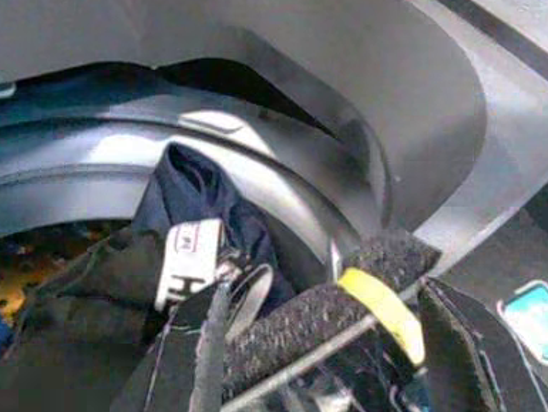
Estimate depth: the point at <369, 274>. [meters] Return JSON.
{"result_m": 0.142}
How much distance separates the camera from the white label? [meters] Return JSON.
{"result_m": 0.338}
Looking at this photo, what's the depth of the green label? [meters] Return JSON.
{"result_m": null}
